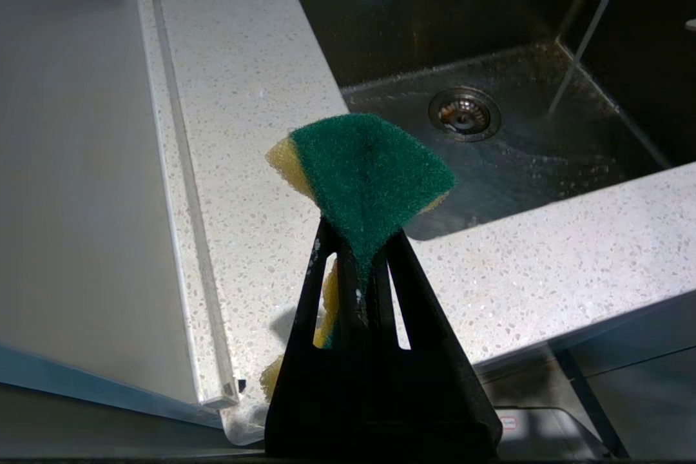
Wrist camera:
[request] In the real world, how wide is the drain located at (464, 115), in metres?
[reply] 0.118 m
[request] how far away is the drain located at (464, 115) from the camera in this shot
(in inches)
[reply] 27.1 in
